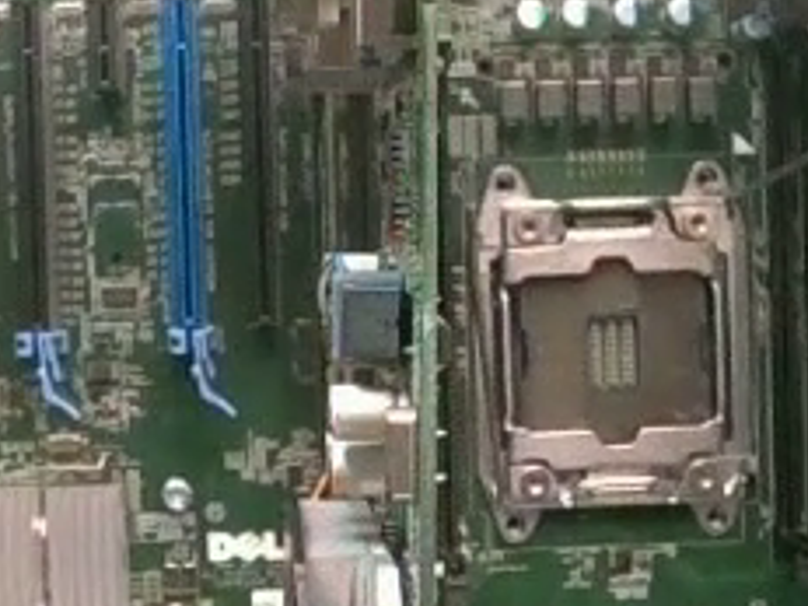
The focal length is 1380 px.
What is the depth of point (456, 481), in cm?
38.0
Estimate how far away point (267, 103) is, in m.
0.373
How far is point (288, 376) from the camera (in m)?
0.378
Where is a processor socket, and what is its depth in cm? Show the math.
Location: (613, 362)
Endpoints: (607, 201), (616, 506)
Apparent size = √((616 - 607)² + (506 - 201)²) = 305 px
Physical size ≈ 8.3 cm
Depth = focal length × physical size / apparent size = 1380 × 8.3 / 305 = 37.6 cm
